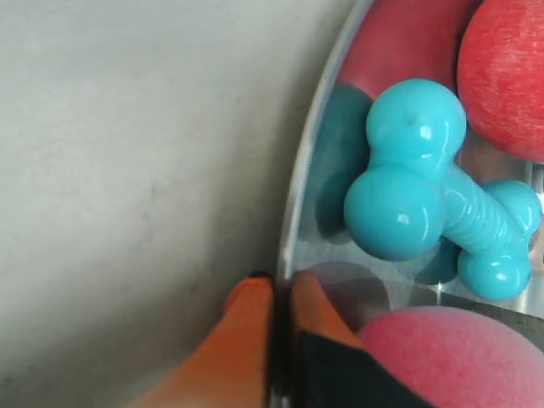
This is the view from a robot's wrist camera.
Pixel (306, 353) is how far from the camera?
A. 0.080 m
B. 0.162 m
A. 0.080 m
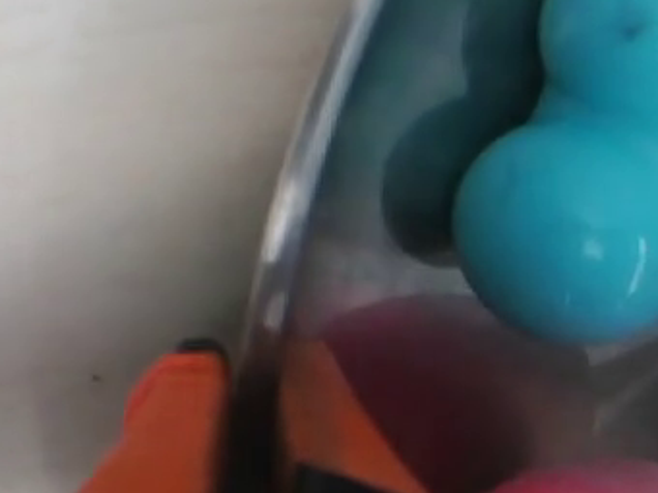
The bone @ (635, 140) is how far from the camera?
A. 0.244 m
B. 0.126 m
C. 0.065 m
B. 0.126 m
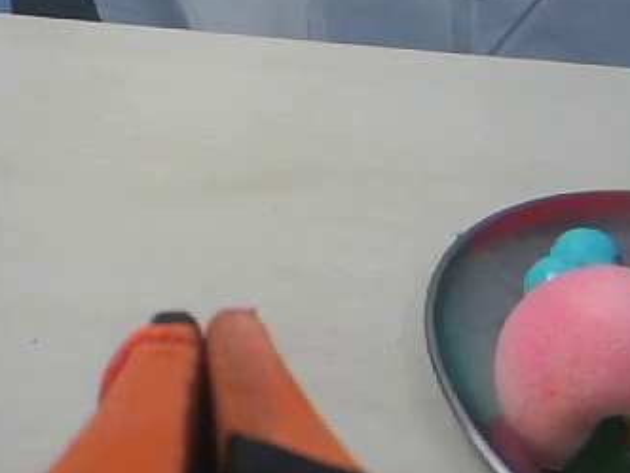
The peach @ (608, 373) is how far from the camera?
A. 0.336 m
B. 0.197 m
A. 0.336 m
